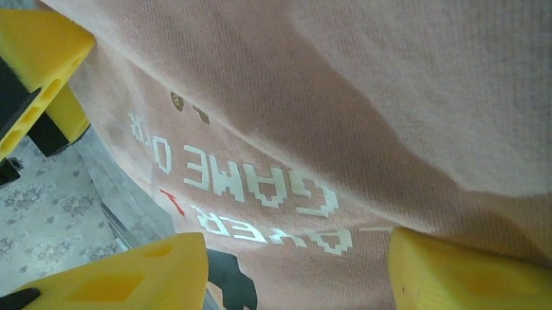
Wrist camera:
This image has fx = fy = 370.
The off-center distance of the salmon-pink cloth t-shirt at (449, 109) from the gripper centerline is 0.028 m right.
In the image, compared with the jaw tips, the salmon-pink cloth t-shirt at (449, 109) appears higher.
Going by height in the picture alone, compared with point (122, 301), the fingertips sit higher.
